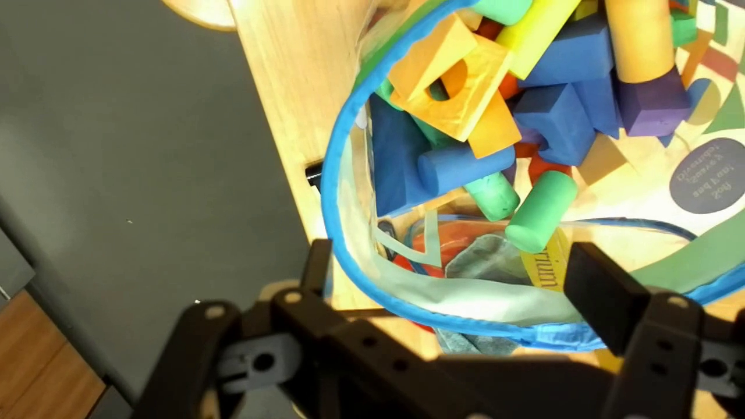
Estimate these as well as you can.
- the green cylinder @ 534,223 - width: 36 millimeters
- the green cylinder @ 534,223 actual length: 83 millimeters
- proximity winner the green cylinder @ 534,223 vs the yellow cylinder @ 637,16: the yellow cylinder
